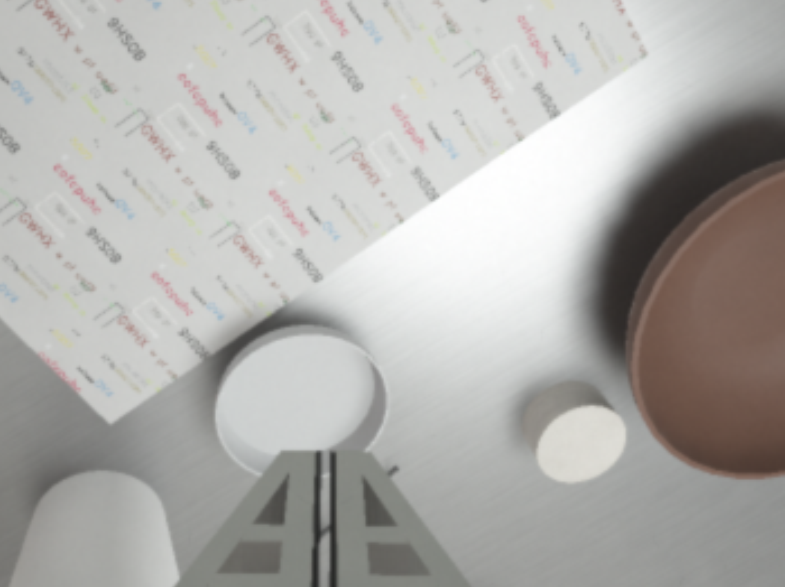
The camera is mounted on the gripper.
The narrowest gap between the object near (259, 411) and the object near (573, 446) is 79 mm.
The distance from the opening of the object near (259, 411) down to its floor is 14 mm.
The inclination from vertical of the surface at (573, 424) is 89 deg.
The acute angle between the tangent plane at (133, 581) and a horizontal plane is 83 deg.
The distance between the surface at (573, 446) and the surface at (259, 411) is 157 mm.
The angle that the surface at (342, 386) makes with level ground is 0 deg.
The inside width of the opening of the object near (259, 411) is 79 mm.
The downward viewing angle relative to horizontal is 59 deg.
